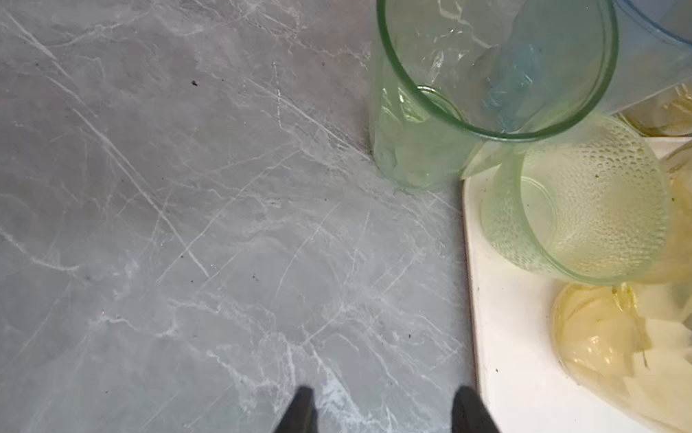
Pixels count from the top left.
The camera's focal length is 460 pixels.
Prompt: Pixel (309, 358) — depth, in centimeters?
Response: Around 26.2 centimeters

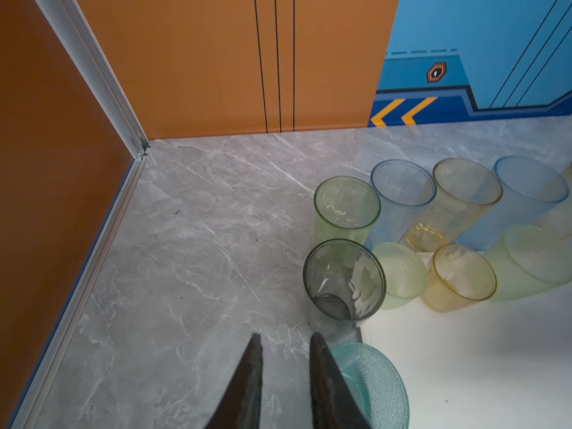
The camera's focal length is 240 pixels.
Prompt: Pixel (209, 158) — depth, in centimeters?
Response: Around 57.0 centimeters

